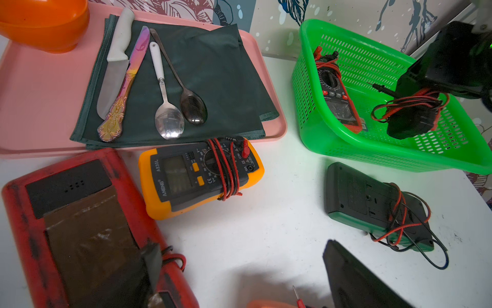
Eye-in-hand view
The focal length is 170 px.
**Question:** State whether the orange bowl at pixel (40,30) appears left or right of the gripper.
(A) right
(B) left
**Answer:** B

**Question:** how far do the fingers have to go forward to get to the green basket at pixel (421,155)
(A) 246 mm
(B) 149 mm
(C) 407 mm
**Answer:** B

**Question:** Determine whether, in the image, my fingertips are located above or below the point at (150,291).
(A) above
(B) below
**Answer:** A

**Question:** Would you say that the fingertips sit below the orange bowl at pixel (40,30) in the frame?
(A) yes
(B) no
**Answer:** A

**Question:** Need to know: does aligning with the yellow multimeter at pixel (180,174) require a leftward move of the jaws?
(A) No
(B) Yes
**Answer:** B

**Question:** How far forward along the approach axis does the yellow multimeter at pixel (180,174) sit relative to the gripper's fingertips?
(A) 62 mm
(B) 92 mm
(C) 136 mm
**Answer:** B

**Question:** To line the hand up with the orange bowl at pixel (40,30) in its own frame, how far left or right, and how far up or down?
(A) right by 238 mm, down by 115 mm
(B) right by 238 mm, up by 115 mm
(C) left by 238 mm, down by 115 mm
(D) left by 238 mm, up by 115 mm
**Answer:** D

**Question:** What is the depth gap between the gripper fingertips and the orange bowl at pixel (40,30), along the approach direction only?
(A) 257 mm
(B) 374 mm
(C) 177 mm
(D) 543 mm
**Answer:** C

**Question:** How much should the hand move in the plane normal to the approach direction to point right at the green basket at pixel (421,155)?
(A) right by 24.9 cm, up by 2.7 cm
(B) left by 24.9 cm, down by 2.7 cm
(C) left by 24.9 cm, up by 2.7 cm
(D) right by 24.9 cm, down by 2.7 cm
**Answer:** D

